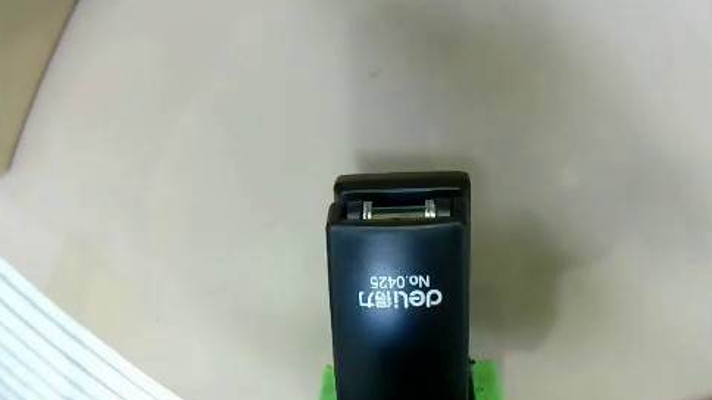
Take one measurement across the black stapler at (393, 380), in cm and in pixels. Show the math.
Actual span ≈ 2.7 cm
Edges: (336, 382), (470, 378)
Span in pixels = √((470 − 336)² + (382 − 378)²) = 134 px
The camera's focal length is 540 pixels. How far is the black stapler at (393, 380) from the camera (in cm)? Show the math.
Depth = focal length × actual span / span in pixels = 540 × 2.7 / 134 = 10.9 cm
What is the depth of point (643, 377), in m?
0.177
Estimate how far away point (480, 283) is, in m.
0.167
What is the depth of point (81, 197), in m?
0.171
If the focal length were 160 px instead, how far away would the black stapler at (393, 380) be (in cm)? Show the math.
Depth = focal length × actual span / span in pixels = 160 × 2.7 / 134 = 3.2 cm
